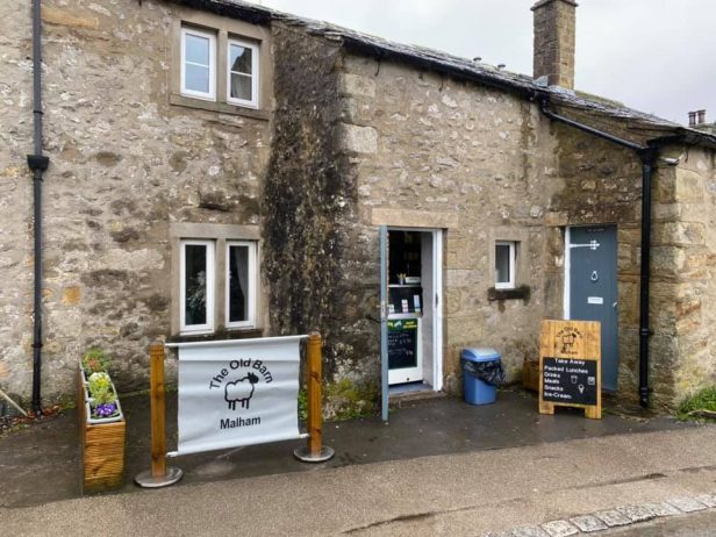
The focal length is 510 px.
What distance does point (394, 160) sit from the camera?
20.3 feet

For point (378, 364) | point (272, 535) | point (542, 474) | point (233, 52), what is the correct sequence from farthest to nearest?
point (233, 52), point (378, 364), point (542, 474), point (272, 535)

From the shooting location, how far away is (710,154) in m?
6.55

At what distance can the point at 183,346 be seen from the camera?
4.13 metres

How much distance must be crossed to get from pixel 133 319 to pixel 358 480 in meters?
3.89

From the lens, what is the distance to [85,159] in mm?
6211

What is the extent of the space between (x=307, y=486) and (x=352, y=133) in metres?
3.74

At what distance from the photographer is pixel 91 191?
6.26 meters

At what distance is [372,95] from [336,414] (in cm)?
372

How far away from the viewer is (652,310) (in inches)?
246

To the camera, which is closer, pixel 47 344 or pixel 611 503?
pixel 611 503

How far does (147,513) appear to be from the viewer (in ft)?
12.0

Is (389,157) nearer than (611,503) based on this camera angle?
No

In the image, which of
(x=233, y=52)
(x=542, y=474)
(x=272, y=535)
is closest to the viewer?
(x=272, y=535)

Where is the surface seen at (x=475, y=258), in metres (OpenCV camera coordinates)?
(1.62, -0.14, 6.94)

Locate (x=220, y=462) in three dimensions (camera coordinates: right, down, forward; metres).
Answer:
(-1.26, 1.76, 4.61)

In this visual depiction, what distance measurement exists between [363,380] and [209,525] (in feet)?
8.46

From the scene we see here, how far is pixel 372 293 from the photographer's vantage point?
583 centimetres

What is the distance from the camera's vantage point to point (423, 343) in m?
7.07

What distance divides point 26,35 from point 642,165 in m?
7.54

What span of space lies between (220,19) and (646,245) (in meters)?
6.33

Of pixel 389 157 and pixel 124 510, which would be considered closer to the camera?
pixel 124 510

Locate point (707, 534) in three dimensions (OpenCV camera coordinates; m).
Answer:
(2.42, 1.84, 3.50)
